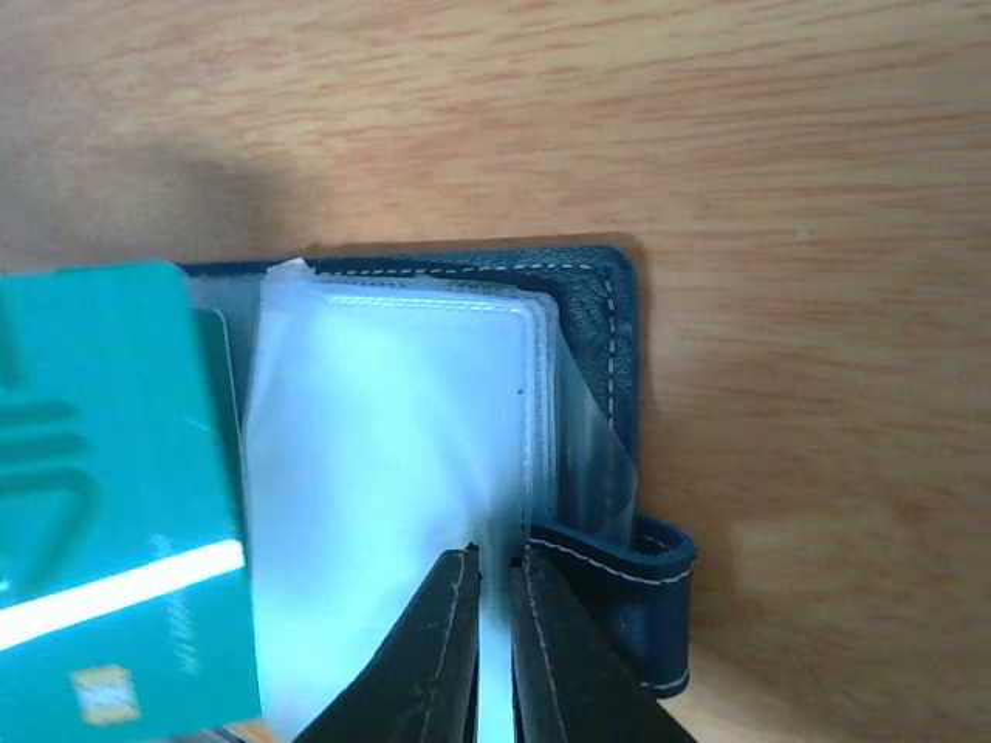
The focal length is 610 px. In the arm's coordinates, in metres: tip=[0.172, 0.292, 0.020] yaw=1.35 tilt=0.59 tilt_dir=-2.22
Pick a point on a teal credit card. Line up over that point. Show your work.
Teal credit card: at (129, 638)
Going straight down, the gripper lands at: (495, 582)
Gap right in the image ≈ -0.059 m
Gap up in the image ≈ -0.016 m
Image right, in the arm's axes = (cos(yaw), sin(yaw)) = (cos(1.35), sin(1.35)) = (0.219, 0.976)
Image up, in the arm's axes = (-sin(yaw), cos(yaw)) = (-0.976, 0.219)
Move = gap right · image right + gap up · image up = -0.059 · (0.219, 0.976) + (-0.016) · (-0.976, 0.219) = (0.003, -0.061) m
New position = tip + move = (0.172, 0.292) + (0.003, -0.061) = (0.175, 0.231) m
Distance to move = √(0.003² + (-0.061)²) = 0.061 m
Lined up to begin with (within 0.02 m)? 0.061 ≥ 0.02, so no
